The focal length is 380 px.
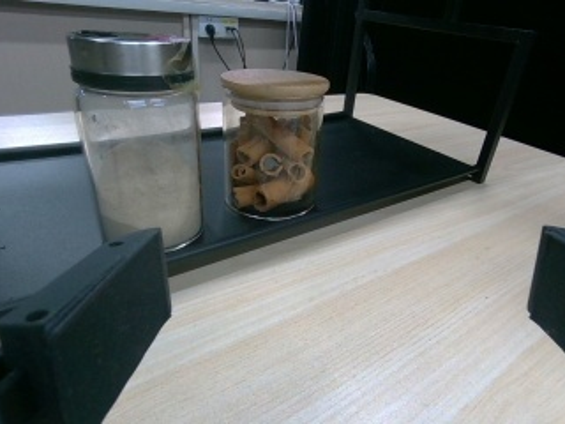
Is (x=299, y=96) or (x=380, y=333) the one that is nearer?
(x=380, y=333)

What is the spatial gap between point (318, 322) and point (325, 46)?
4.261 feet

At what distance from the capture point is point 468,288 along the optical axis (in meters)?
0.260

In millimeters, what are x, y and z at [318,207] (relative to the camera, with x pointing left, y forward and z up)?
(-33, 343, 4)

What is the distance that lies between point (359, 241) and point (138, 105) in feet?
0.611

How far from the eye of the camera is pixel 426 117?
75.6cm

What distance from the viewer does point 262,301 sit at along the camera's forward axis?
0.237 meters

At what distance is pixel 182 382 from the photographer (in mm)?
183

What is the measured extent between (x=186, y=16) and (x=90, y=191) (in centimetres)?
143.4

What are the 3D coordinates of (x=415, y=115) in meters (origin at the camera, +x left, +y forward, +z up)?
(-0.276, 0.770, 0.199)

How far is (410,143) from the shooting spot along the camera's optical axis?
0.556m

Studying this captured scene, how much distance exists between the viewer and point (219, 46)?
1667 mm

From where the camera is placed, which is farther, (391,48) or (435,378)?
(391,48)

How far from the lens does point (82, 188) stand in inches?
13.72

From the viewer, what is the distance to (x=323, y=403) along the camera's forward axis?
0.176 meters

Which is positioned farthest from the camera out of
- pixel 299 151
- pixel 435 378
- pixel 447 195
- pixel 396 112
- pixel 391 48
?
pixel 391 48

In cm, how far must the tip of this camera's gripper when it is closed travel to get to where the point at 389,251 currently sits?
19.6

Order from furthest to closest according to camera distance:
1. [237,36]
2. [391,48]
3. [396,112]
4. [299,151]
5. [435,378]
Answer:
[237,36] → [391,48] → [396,112] → [299,151] → [435,378]

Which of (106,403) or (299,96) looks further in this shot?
(299,96)

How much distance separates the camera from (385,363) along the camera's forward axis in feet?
0.650

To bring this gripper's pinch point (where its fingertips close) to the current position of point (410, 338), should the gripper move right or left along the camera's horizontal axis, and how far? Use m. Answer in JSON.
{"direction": "right", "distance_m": 0.054}

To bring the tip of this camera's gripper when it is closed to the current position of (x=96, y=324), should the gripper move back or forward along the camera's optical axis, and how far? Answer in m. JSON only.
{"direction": "back", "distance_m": 0.046}

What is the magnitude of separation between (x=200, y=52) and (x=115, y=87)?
5.164ft

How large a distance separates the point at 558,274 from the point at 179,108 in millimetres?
205

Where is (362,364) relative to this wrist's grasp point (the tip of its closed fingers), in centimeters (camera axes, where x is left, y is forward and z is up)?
(-2.2, 8.5, -7.2)

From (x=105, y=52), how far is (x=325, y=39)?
1273 mm

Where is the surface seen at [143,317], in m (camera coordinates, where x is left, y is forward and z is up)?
(0.028, 0.082, -0.022)
